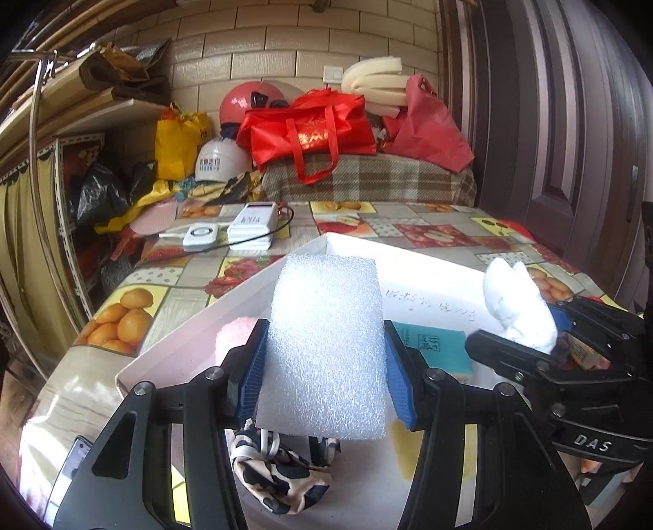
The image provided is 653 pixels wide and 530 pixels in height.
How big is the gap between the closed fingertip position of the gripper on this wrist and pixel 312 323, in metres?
0.027

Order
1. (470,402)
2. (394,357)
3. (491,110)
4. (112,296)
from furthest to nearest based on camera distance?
(491,110) → (112,296) → (394,357) → (470,402)

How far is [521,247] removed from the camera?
43.4 centimetres

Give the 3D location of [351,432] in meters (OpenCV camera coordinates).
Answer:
(0.011, 0.065, 0.083)

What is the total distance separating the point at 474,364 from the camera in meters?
0.179

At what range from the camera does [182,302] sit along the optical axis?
251 mm

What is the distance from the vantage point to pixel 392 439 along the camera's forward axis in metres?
0.129

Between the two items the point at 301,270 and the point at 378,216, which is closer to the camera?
the point at 301,270

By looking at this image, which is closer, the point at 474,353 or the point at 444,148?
the point at 474,353

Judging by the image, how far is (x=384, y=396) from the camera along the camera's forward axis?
0.092 metres

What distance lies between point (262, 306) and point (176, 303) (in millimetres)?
106

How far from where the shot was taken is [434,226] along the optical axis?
0.515 meters

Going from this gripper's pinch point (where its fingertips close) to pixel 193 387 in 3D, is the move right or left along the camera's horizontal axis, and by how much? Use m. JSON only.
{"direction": "left", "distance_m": 0.040}

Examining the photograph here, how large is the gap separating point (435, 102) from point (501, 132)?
0.289 m

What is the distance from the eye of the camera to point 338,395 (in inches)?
3.56

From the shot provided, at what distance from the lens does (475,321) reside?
0.775 feet

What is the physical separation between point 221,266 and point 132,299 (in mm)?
135

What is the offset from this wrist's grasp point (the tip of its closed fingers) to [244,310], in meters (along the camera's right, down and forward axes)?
(-0.071, 0.004, 0.087)

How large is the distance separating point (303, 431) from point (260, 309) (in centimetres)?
16.2

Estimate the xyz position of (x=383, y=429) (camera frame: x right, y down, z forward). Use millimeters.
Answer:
(24, 65, 83)

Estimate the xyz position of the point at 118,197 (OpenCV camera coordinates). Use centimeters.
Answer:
(-67.9, -23.0, 60.9)

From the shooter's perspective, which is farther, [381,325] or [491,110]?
[491,110]

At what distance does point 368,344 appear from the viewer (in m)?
0.102

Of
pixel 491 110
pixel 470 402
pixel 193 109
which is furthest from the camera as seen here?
pixel 193 109

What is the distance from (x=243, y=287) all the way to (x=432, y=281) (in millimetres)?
216

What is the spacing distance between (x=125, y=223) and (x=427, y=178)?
106.4cm

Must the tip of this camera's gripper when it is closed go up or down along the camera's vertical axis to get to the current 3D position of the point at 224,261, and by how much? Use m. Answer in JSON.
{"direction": "up", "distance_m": 0.042}
